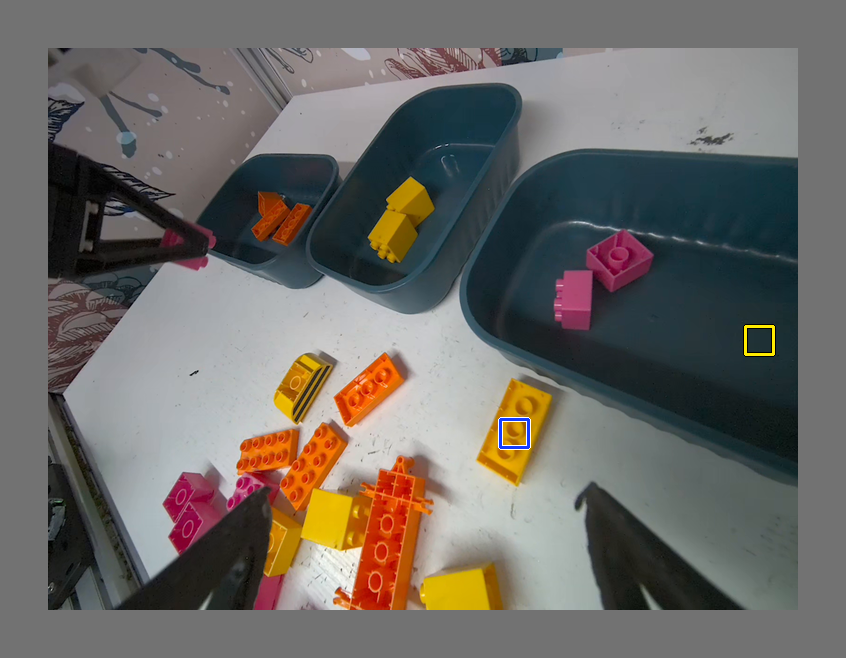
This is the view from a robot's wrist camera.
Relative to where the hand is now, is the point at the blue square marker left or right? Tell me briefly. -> Right.
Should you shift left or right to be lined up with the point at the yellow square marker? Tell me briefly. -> Looks like right.
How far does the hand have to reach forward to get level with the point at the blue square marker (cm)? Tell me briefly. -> Still 10.8 cm.
